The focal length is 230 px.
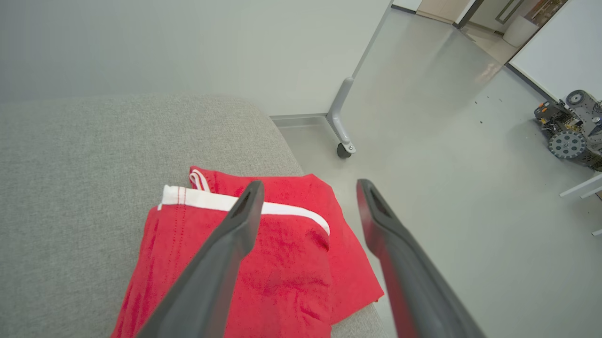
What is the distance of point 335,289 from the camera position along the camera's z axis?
0.237 metres

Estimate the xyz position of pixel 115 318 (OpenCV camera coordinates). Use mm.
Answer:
(-140, 115, 169)

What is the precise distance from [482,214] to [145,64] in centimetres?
132.4

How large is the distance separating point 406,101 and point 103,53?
4.663ft

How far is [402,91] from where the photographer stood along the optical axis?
147.0cm

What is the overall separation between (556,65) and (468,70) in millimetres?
1120

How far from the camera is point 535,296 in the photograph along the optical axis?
0.814m

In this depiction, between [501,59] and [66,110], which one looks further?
[501,59]

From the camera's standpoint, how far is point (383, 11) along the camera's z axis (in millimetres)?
657

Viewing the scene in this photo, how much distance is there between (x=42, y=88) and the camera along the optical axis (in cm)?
47.6

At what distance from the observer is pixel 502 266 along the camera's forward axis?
855 millimetres

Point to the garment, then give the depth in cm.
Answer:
(282, 263), 21.8 cm

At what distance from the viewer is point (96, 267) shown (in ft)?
0.602

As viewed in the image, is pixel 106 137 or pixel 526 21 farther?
pixel 526 21

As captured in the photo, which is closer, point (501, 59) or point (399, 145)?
point (399, 145)

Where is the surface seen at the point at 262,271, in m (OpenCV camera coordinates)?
(-0.033, 0.092, 0.206)

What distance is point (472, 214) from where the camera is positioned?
0.975 m

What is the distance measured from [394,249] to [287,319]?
0.168 meters

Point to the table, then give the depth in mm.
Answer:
[71, 155], 230 mm
